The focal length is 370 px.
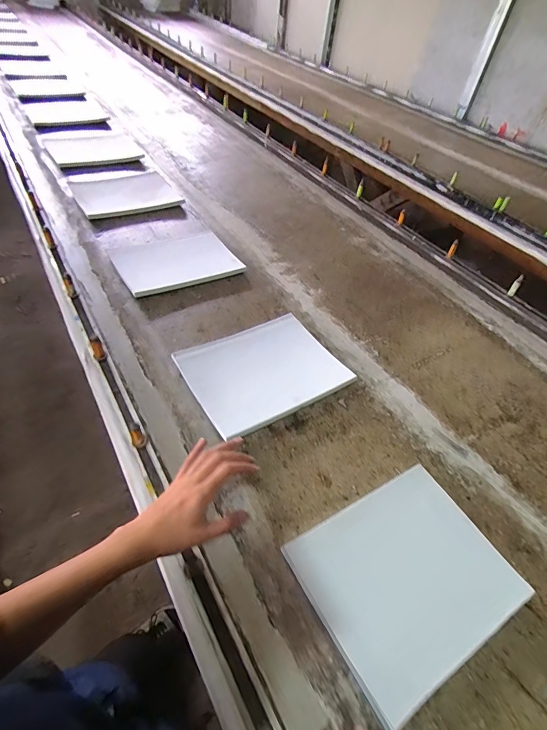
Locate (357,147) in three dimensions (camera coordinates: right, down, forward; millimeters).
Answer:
(359, -927, 1607)

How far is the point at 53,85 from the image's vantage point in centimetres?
193.4

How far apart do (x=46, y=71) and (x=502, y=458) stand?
8.444ft

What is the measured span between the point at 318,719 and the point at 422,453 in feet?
1.223

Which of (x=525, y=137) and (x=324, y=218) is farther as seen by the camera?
(x=525, y=137)

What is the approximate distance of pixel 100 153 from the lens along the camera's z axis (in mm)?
1401

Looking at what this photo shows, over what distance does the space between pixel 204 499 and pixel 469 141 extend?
7.194 feet

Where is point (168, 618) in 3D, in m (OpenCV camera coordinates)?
(-0.311, 0.749, 1.065)

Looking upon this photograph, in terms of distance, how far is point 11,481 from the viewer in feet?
4.479

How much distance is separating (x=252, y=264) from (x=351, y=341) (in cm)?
33.7

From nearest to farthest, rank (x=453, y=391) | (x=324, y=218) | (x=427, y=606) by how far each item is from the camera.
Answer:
(x=427, y=606), (x=453, y=391), (x=324, y=218)

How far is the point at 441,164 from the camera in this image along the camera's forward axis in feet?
5.613

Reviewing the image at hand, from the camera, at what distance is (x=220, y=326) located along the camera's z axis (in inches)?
29.58

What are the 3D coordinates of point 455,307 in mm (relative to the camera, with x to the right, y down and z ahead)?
(434, -136, 884)

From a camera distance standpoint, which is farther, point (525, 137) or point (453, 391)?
point (525, 137)

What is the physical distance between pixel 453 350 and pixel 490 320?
16.9cm

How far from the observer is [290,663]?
1.303ft

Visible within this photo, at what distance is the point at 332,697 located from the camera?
0.380m

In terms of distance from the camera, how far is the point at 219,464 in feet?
1.350

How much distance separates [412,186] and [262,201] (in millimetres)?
631

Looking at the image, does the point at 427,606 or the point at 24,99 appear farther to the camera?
the point at 24,99

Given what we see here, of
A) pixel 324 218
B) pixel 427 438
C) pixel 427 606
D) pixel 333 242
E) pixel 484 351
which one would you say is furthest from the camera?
pixel 324 218

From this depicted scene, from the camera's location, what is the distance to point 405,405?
661 mm
